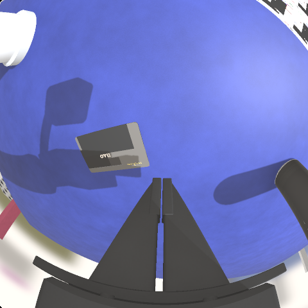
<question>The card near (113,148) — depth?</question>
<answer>about 15.3 cm</answer>
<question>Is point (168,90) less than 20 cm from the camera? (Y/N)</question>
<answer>Y</answer>
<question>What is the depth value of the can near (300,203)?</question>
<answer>about 8.4 cm</answer>
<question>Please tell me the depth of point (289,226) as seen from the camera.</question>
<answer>about 21.5 cm</answer>
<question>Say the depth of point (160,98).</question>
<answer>about 12.1 cm</answer>
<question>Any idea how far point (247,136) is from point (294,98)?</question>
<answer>about 8.2 cm</answer>
